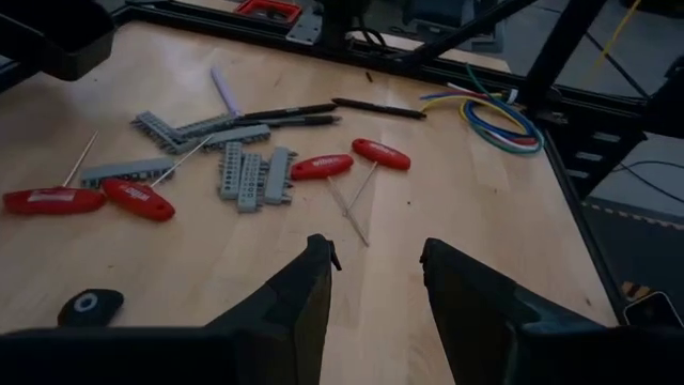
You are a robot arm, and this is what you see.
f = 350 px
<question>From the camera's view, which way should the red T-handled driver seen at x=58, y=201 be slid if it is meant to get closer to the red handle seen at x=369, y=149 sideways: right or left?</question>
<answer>Right.</answer>
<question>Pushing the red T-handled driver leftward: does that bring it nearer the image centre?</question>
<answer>No.</answer>
